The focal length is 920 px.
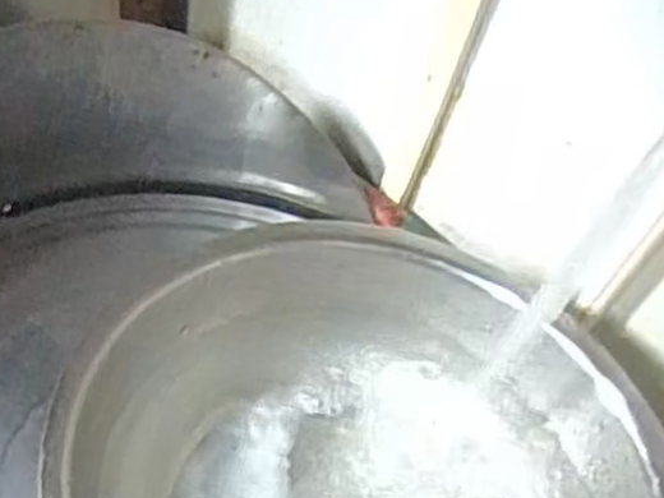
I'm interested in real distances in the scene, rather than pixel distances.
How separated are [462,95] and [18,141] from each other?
36.1 cm

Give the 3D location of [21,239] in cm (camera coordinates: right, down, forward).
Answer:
(-28.3, -1.1, 81.6)

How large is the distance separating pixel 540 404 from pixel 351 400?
128 mm

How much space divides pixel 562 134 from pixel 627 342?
0.568 feet

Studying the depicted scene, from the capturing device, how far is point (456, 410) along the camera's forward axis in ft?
2.332

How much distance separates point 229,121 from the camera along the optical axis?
2.701 ft

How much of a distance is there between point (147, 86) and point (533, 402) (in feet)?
1.271

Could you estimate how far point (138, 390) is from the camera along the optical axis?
0.643 meters

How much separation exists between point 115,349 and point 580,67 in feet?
1.199

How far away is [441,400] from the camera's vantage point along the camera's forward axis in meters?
0.712

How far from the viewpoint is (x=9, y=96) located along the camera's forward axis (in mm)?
727

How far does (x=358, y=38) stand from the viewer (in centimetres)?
82.3

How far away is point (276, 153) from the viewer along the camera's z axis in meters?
0.846

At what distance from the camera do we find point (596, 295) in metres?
0.752

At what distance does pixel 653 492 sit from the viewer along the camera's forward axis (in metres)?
0.638

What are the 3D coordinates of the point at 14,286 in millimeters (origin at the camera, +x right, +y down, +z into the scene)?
(-276, 31, 775)

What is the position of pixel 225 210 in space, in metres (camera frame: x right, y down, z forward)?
(-0.102, -0.037, 0.880)
